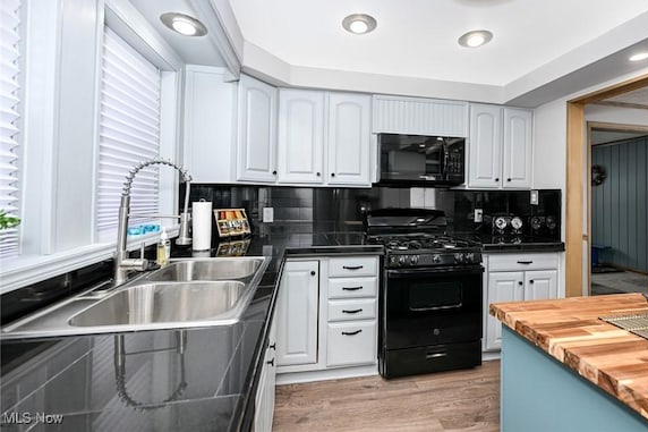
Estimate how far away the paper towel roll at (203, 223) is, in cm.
201.2
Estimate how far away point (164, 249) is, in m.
1.601
